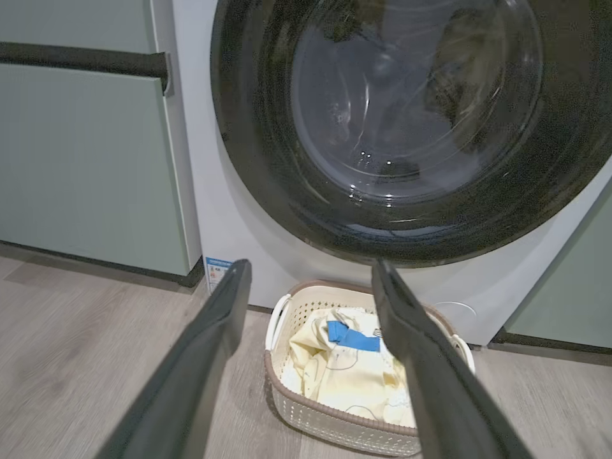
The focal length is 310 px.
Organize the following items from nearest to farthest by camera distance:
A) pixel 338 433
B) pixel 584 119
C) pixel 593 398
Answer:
pixel 584 119 → pixel 338 433 → pixel 593 398

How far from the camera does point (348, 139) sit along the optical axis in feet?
1.470

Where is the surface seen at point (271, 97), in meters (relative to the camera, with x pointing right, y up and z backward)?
(-0.044, 0.170, -0.396)

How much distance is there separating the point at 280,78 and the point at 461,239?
334 mm

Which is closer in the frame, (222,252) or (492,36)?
(492,36)

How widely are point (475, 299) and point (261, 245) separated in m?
0.400

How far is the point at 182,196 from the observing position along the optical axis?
54.2 centimetres

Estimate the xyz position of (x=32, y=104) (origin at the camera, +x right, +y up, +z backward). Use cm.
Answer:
(-42.6, 19.4, -46.7)

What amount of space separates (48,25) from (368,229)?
52.2 cm

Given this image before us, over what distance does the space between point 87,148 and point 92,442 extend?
471 mm

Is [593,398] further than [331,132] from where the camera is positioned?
Yes

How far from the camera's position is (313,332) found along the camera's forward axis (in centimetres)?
54.6

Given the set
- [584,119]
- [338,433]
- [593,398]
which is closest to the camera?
[584,119]

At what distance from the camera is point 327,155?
467mm

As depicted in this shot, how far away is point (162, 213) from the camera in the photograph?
22.16 inches

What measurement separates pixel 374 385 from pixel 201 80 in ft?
1.559

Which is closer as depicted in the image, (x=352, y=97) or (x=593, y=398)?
(x=352, y=97)

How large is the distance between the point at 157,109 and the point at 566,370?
92.5cm

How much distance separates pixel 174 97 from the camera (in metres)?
0.450

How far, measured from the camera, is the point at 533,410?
56.0 cm

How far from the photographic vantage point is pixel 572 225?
0.438 meters

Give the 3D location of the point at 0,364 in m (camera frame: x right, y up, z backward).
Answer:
(-0.581, -0.258, -0.574)

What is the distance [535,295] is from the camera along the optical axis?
20.77 inches
